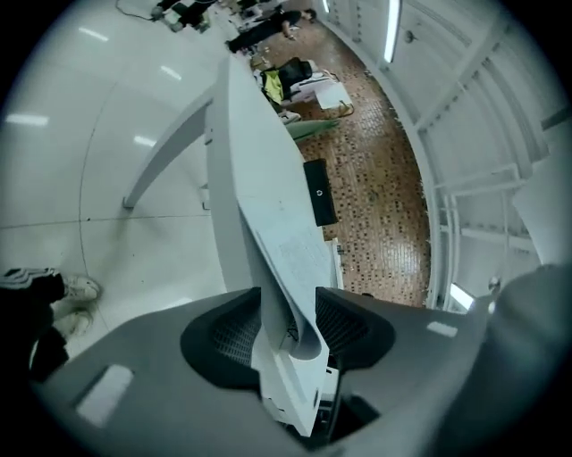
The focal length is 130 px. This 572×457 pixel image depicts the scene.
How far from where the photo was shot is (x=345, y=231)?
6.792 feet

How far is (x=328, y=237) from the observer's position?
217.2 centimetres

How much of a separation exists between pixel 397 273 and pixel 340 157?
7.072 feet

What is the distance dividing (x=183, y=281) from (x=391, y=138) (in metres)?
3.177

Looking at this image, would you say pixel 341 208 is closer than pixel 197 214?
No

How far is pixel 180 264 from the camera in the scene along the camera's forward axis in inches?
29.72

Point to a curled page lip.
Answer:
(305, 333)

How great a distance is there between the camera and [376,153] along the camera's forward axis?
180.1 centimetres

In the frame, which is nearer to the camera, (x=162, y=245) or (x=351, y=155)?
(x=162, y=245)

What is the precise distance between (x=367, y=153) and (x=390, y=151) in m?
0.391

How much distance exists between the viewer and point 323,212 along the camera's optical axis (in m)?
0.472

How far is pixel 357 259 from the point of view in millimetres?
2029

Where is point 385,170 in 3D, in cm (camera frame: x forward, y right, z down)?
(178.0, 156.2, -87.9)

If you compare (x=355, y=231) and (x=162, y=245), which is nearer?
(x=162, y=245)

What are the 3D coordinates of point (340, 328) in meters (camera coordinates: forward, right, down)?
(0.059, 0.028, 0.055)

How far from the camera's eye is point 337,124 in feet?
5.448

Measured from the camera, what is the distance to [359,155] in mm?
1896

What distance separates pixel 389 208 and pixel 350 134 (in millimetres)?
1381
